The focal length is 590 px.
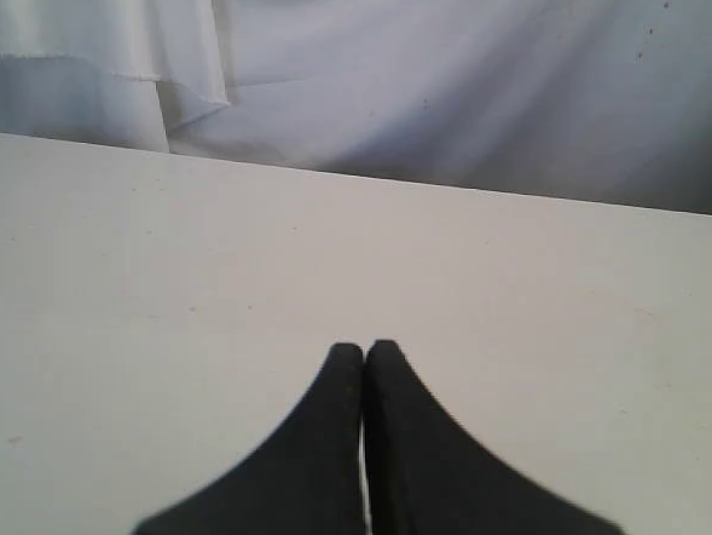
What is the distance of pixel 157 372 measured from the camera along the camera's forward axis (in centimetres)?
40.1

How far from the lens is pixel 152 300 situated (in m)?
0.466

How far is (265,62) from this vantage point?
2.707ft

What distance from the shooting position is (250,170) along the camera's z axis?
69.5 centimetres

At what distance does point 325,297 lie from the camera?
19.18 inches

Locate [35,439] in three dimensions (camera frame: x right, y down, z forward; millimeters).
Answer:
(-182, 98, 347)

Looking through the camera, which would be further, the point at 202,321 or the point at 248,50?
the point at 248,50

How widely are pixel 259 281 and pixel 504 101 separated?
0.499 m

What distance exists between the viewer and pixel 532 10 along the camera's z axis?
2.515 feet

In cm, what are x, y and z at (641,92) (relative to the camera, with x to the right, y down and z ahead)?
(39.0, -23.9, 81.1)

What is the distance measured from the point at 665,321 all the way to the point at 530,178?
1.402 ft

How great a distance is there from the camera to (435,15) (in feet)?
2.543

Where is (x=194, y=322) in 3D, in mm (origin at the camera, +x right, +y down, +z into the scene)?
(-121, 41, 446)

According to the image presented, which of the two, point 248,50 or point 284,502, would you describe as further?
point 248,50

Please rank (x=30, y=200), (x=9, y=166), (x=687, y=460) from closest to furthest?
(x=687, y=460), (x=30, y=200), (x=9, y=166)

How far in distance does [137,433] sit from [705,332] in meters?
0.431

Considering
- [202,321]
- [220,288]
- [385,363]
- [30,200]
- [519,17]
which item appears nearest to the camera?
[385,363]

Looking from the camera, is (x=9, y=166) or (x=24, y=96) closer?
(x=9, y=166)

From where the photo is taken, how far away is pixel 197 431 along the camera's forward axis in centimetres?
36.0

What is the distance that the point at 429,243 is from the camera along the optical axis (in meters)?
0.574

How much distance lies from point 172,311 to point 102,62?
47.1cm

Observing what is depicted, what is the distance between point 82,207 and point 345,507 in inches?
23.45

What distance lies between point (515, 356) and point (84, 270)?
35.1 cm
